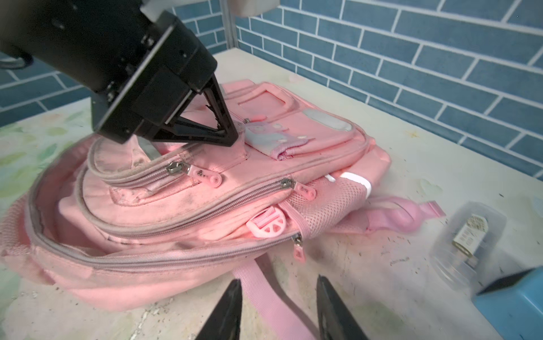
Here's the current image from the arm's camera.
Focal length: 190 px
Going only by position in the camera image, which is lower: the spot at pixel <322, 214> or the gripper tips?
the gripper tips
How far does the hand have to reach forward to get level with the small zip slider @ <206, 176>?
~9.3 cm
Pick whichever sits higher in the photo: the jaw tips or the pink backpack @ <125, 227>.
the pink backpack @ <125, 227>
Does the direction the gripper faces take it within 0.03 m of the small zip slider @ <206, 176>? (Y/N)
N
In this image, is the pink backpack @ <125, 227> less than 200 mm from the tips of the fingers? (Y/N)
Y
